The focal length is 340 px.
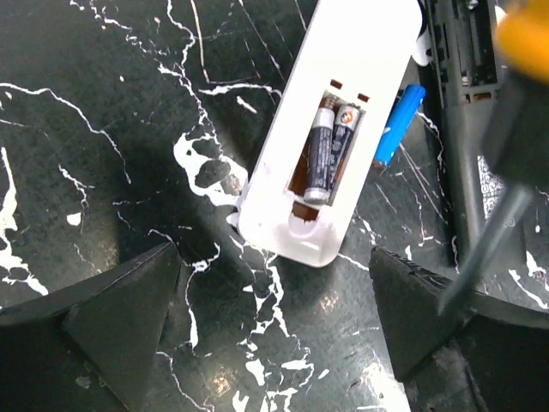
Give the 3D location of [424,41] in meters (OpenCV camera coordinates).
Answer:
(0.077, -0.087, 0.172)

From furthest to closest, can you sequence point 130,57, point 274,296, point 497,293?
point 497,293, point 274,296, point 130,57

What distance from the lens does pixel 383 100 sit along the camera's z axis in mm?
149

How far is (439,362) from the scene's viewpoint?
0.086 metres

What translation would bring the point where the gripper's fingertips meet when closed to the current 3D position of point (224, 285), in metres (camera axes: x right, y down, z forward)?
(-0.023, 0.017, 0.010)

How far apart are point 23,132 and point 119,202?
0.153 ft

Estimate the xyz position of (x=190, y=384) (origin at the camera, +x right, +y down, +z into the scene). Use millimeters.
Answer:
(-41, 84, 159)

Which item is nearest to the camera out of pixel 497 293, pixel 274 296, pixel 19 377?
pixel 19 377

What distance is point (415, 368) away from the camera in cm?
10.0

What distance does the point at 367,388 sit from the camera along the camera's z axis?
7.09 inches

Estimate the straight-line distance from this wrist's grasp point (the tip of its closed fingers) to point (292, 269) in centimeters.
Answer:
2.2

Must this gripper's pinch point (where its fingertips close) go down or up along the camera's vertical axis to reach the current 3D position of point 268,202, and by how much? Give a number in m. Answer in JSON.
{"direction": "up", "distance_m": 0.022}

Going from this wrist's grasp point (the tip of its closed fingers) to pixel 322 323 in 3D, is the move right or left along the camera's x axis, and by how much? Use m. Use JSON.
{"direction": "right", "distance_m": 0.026}

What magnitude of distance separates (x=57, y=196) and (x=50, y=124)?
30mm

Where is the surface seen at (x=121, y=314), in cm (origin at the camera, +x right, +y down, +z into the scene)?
(-4.5, 3.0, 9.6)

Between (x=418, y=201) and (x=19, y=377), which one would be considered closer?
(x=19, y=377)

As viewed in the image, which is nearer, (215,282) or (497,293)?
(215,282)

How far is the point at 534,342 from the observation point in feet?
0.180

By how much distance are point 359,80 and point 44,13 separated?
0.134 metres

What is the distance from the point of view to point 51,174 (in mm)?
140

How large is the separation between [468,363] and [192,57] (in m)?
0.150

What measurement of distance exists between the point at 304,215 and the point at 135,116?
8.5 centimetres

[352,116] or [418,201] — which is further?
[418,201]

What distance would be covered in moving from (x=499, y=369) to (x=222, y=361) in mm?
128

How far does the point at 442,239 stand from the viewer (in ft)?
0.600

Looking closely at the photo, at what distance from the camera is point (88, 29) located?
139mm

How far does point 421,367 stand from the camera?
0.096 meters
